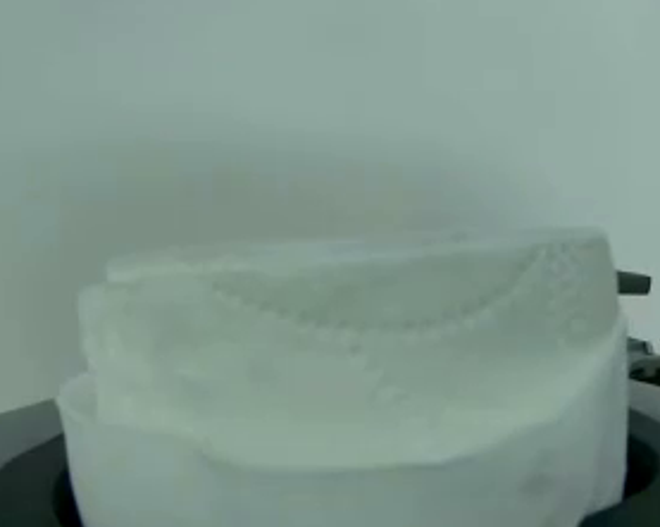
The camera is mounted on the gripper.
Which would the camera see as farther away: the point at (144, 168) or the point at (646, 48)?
point at (646, 48)
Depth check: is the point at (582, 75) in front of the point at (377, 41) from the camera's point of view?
no
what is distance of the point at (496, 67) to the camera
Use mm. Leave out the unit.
356
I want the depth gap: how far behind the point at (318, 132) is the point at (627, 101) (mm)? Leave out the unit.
125
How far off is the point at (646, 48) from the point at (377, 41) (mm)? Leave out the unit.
594
